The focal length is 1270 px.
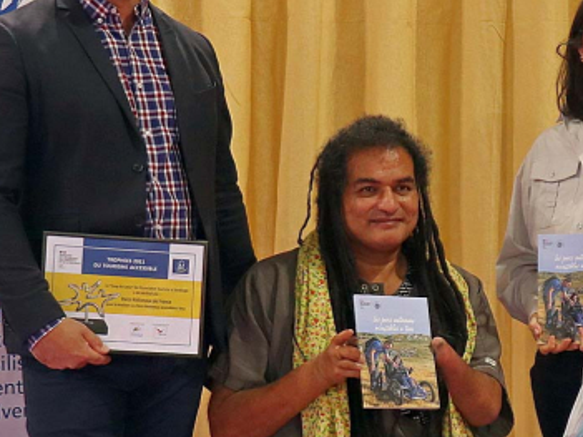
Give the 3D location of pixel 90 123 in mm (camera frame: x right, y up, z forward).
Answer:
(-391, 183, 2559)

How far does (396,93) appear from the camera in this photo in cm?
368

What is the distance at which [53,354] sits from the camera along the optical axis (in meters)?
2.46

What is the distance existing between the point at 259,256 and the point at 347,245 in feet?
3.45

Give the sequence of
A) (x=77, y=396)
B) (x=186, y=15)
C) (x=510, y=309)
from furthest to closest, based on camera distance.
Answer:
1. (x=186, y=15)
2. (x=510, y=309)
3. (x=77, y=396)

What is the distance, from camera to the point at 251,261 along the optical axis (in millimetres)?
2909

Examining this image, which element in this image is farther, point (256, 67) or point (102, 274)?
point (256, 67)

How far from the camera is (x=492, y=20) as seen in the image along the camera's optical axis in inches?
145

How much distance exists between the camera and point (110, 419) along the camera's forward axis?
2555mm

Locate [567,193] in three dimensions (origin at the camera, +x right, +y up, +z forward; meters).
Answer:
(0.62, 0.06, 2.84)

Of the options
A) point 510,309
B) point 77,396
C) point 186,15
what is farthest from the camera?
point 186,15

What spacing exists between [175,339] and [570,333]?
84 centimetres

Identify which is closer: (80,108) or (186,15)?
(80,108)

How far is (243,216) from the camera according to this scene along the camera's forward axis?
293 cm

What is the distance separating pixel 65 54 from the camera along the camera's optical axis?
102 inches

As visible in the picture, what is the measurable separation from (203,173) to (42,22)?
1.42 ft

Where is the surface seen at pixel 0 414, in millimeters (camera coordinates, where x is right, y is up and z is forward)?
(-715, -485, 3183)

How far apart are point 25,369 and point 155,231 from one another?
1.24 ft

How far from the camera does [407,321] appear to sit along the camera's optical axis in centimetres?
249

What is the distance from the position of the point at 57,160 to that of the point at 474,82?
1.52 metres

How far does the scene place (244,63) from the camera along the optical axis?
365 cm

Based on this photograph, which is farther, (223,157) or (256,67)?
(256,67)

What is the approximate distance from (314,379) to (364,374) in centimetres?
11
